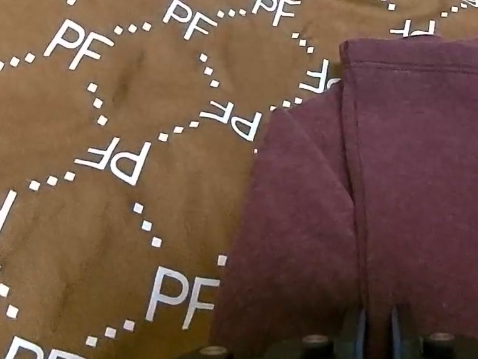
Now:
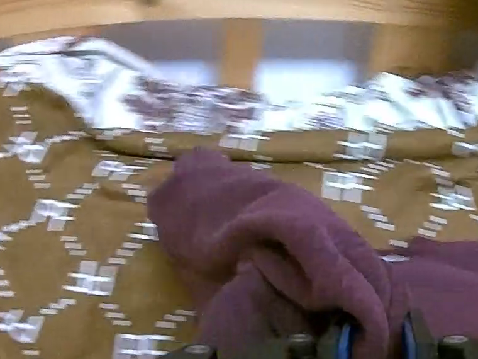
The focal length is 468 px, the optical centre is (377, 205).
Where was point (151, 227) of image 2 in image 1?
[401, 34]
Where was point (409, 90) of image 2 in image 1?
out of view
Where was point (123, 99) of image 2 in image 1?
out of view
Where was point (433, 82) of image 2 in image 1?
out of view
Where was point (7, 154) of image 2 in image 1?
out of view
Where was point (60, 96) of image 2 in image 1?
out of view
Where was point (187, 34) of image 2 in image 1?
out of view
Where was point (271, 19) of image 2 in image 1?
out of view
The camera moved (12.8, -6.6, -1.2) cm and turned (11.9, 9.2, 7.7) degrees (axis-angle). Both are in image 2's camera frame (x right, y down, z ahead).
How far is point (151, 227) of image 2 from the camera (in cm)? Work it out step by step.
In image 1: (401, 34)
Lens distortion: too large to triangulate
Estimated depth ≈ 32.8 cm
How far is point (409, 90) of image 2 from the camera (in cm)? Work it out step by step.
In image 1: out of view, so can't triangulate
Estimated depth ≈ 54.1 cm
